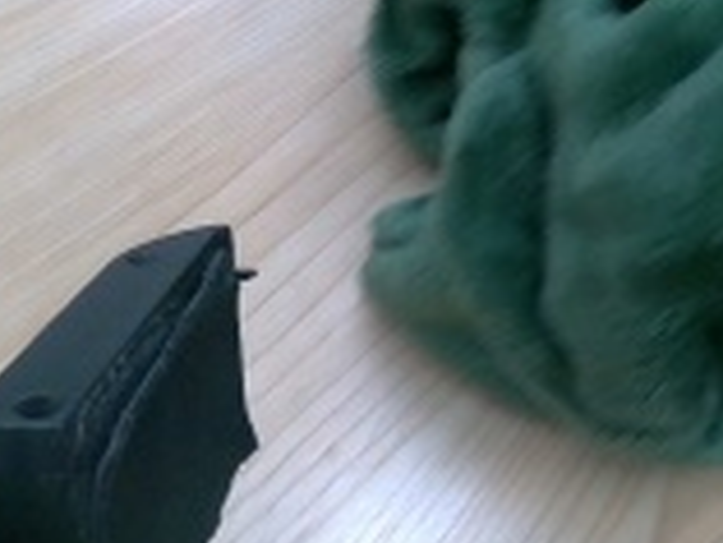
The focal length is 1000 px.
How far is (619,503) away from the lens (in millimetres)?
200

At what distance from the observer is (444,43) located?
0.709ft

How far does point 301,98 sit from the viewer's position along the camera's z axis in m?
0.255

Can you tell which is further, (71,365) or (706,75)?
(706,75)

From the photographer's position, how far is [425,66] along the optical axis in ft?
0.734

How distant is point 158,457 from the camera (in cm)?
8.3

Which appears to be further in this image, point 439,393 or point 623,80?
point 439,393

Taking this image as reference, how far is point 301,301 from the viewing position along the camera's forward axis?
0.226 metres

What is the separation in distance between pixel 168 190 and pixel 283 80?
4.3cm

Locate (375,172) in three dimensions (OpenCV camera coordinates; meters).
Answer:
(0.004, -0.024, 0.243)

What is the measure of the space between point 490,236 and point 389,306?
0.048 meters

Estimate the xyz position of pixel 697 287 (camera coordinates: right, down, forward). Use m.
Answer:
(0.055, 0.003, 0.157)

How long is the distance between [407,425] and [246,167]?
0.252ft

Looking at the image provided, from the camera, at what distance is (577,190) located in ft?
0.510

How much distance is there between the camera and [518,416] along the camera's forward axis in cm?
21.0

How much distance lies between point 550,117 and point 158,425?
104 millimetres

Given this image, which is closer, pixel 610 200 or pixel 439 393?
pixel 610 200

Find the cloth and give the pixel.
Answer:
(688, 144)
